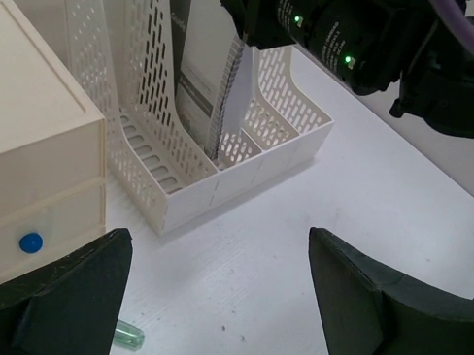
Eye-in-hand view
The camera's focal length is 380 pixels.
Input: Pushing the blue knob seen at (31, 242) rightward: does that bring it nearer the image centre?
Output: yes
Input: Would the blue knob seen at (31, 242) be cut away before the middle if you cropped the photo bit by bit from its left side?
Output: yes
